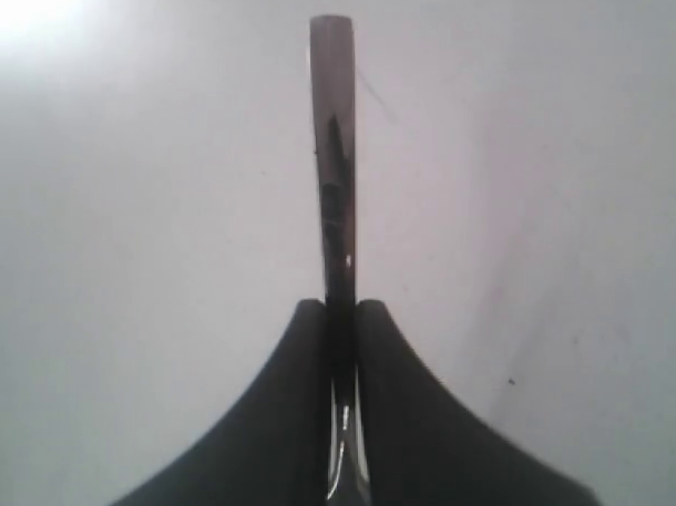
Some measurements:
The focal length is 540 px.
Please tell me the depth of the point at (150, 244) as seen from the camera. 8.6 in.
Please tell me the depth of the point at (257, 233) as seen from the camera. 7.7 in.
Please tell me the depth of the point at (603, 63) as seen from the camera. 5.8 in.
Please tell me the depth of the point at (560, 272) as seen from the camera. 6.0 in.
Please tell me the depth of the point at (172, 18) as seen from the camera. 8.4 in.
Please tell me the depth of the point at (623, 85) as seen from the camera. 5.7 in.
